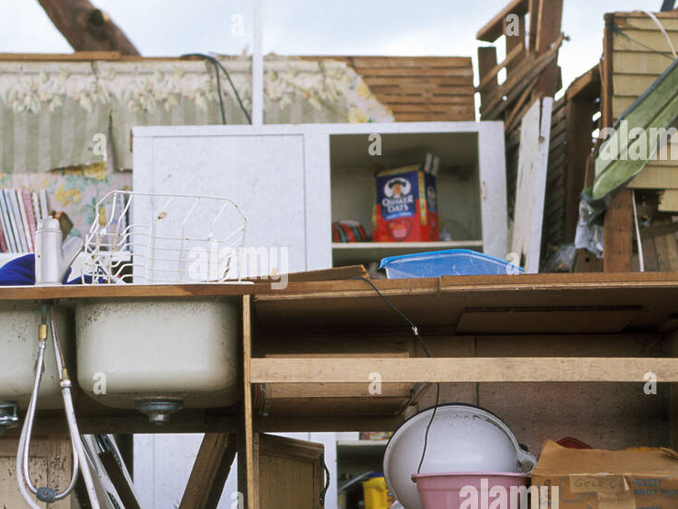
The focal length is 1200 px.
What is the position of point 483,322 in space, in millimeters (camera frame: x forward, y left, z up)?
(3700, -438, -207)

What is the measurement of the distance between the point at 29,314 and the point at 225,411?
0.85m

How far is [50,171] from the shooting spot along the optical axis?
21.5 feet

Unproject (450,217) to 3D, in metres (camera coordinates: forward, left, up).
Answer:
(6.70, -0.61, 0.20)

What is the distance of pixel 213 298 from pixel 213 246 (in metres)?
0.46

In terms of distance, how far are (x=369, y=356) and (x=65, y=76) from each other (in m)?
4.04

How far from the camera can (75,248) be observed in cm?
352

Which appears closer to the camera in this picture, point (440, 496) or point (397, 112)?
point (440, 496)

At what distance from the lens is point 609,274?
127 inches

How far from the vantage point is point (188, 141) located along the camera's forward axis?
6.06m

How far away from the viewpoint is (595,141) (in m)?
5.87

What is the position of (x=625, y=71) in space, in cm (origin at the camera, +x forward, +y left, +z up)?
(574, -132, 85)

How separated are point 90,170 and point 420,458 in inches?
150

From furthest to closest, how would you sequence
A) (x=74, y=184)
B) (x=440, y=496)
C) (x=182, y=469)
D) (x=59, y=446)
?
1. (x=74, y=184)
2. (x=182, y=469)
3. (x=59, y=446)
4. (x=440, y=496)

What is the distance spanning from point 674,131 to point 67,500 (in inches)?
132

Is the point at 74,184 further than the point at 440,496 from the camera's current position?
Yes

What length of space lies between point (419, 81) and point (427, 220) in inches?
37.2

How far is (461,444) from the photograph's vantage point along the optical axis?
325 cm

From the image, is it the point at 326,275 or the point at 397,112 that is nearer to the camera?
the point at 326,275

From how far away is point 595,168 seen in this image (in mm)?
5441

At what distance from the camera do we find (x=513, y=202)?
20.5 ft

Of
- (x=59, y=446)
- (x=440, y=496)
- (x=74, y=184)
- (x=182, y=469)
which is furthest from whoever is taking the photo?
(x=74, y=184)

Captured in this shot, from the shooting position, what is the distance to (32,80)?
262 inches
